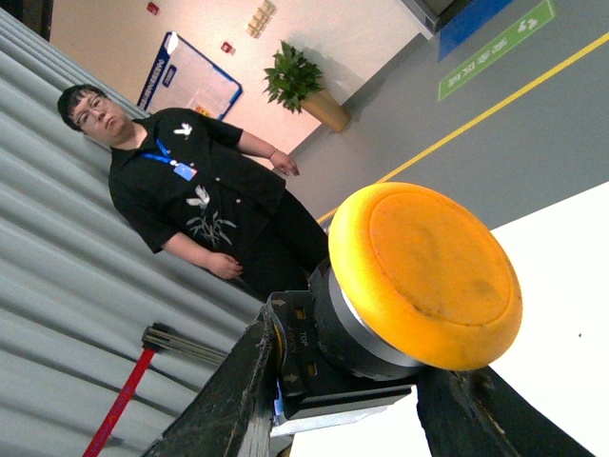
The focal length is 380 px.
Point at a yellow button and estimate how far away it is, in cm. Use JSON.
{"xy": [423, 276], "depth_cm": 6.7}
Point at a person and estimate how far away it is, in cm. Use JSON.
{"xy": [191, 200], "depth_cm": 126.4}
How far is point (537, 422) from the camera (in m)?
0.063
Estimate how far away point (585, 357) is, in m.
0.367
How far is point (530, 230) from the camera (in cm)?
49.9
